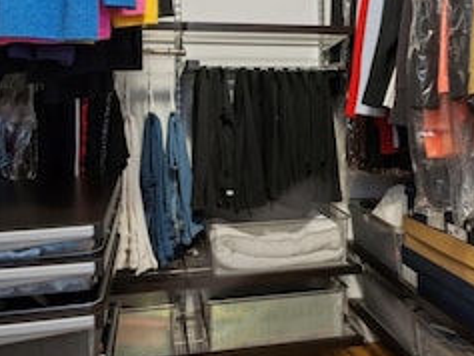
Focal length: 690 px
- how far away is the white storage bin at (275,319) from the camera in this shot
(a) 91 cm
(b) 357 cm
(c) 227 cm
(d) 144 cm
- (c) 227 cm
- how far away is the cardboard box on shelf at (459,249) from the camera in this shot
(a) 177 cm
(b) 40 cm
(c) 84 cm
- (a) 177 cm
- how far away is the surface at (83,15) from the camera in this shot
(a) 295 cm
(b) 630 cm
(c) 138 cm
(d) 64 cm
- (c) 138 cm
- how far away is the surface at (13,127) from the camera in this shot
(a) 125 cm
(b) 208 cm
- (b) 208 cm
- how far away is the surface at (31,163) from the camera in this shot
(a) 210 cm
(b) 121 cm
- (a) 210 cm
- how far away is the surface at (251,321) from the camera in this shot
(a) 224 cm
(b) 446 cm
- (a) 224 cm
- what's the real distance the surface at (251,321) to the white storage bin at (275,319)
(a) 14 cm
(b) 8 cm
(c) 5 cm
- (b) 8 cm
